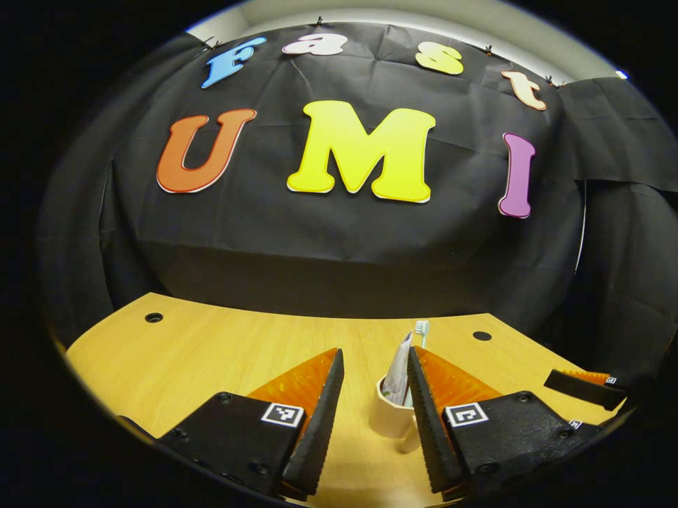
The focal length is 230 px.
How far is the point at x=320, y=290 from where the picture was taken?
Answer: 21.1 inches
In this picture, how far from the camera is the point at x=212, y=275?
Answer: 19.8 inches
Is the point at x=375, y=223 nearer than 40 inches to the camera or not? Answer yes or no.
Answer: Yes
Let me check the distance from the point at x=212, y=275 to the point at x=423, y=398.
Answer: 21.8 inches
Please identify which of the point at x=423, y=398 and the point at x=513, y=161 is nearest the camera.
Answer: The point at x=423, y=398
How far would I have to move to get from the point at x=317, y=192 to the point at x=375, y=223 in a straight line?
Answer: 6.3 inches
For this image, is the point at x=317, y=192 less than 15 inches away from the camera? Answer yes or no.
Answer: No
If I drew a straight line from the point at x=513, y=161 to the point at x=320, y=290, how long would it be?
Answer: 27.5 inches
